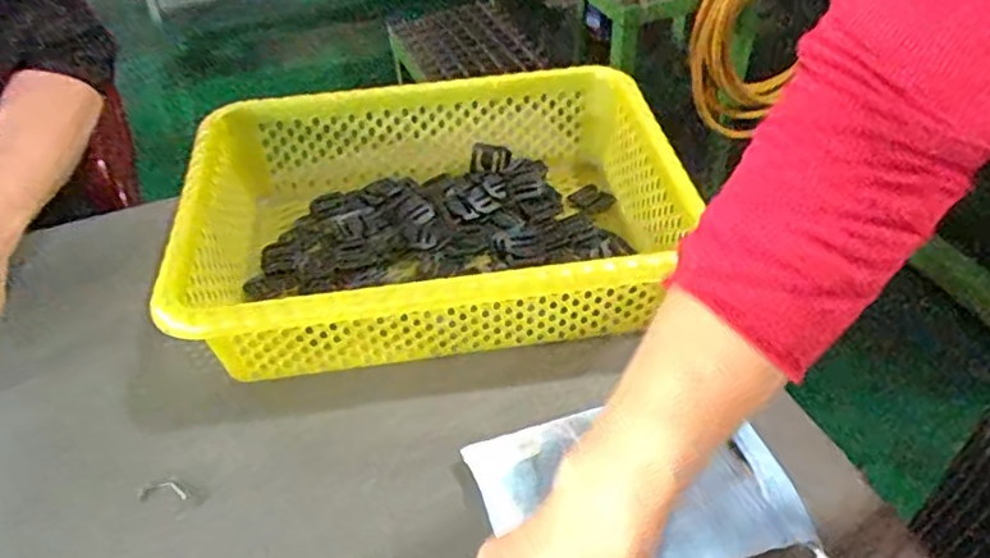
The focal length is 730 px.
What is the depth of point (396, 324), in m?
0.503
